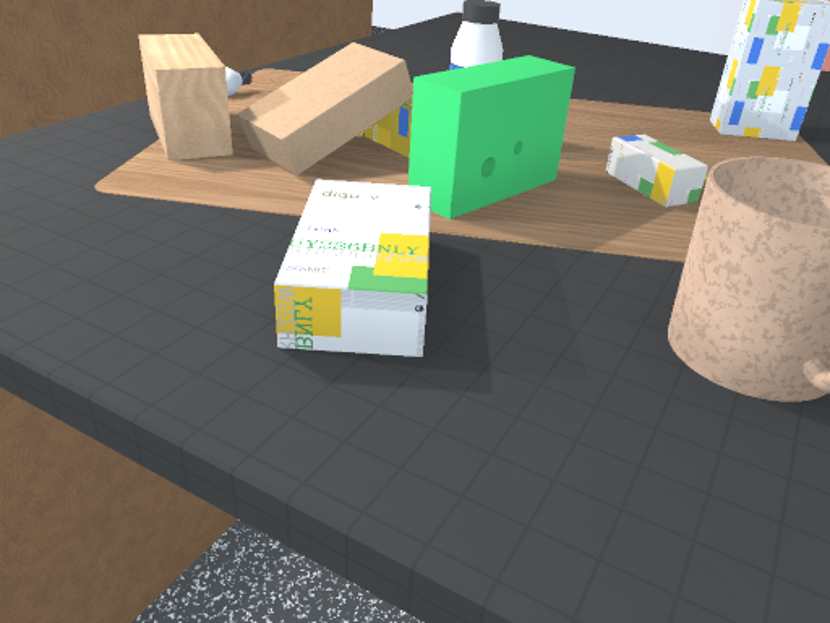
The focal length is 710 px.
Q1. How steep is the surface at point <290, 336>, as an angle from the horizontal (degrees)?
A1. 90

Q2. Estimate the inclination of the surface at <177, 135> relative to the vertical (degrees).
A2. 0

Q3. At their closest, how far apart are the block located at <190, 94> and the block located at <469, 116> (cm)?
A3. 15.7

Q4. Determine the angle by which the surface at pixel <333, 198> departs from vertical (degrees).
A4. 90

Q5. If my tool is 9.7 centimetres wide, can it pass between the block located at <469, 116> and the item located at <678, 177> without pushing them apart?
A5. No

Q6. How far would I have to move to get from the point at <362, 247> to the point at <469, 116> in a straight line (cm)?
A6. 14.3

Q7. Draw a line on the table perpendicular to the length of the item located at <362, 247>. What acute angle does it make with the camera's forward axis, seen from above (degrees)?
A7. 88

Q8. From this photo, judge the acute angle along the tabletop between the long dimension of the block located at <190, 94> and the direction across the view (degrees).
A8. 66

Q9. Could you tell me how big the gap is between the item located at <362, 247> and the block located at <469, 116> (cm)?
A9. 3.6

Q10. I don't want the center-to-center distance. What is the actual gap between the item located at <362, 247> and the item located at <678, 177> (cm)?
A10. 19.2

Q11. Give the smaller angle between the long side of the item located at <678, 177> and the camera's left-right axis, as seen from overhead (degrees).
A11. 66

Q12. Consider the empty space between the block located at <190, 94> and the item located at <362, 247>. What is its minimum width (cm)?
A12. 15.5

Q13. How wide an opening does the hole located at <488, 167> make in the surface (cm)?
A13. 1.5

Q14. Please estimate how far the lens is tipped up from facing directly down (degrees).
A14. 58

